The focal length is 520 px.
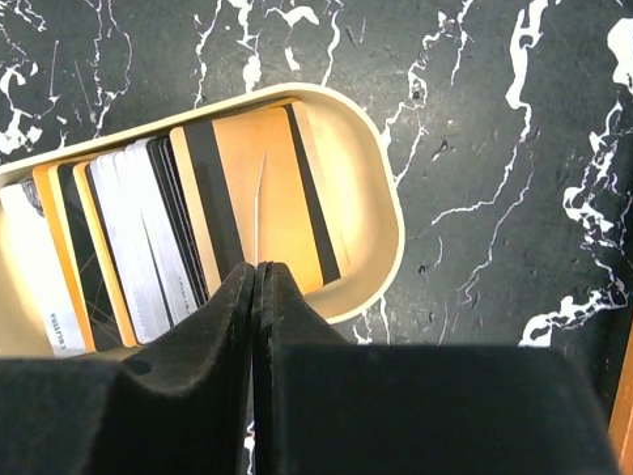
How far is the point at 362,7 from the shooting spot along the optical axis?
237mm

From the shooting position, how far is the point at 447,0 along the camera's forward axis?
0.239m

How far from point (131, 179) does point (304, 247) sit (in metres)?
0.081

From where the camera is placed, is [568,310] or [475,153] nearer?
[475,153]

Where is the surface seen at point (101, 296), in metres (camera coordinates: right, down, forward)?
(-0.095, 0.026, 0.224)

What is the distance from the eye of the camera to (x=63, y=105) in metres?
0.235

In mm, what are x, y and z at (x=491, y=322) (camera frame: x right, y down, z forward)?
(90, 44, 275)

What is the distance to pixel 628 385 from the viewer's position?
0.856 feet

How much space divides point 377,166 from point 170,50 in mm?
111

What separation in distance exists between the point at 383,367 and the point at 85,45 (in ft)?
0.809

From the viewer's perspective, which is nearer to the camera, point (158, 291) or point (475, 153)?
point (158, 291)

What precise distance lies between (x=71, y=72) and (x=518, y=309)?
0.827 feet

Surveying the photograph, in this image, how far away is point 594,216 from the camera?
0.267 meters

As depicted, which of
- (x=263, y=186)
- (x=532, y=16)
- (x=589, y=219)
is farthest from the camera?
(x=589, y=219)

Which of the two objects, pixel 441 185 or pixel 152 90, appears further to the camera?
pixel 441 185

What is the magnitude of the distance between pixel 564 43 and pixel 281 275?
202mm

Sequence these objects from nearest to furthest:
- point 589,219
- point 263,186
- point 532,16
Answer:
point 263,186, point 532,16, point 589,219

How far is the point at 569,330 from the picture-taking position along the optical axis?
0.279 metres

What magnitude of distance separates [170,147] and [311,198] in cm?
6.5

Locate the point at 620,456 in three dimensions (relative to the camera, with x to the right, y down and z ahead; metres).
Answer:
(0.151, 0.108, 0.268)

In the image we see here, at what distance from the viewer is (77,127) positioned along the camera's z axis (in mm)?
238

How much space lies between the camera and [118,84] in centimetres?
23.5

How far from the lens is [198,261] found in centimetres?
22.3
